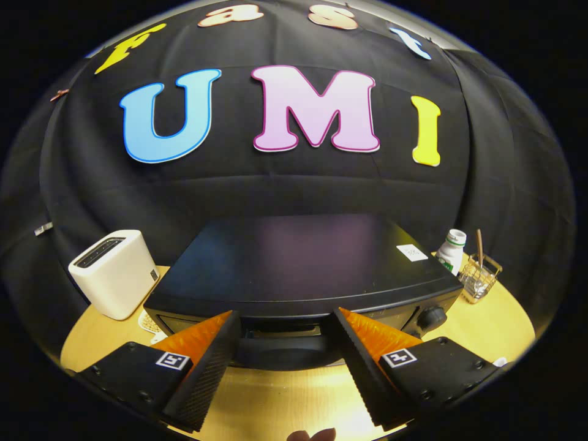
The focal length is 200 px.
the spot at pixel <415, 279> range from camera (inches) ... 6.6
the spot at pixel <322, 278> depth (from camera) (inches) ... 7.0
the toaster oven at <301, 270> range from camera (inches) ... 7.6
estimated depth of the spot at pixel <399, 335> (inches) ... 3.3
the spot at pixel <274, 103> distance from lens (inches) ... 18.2
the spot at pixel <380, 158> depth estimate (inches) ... 22.4
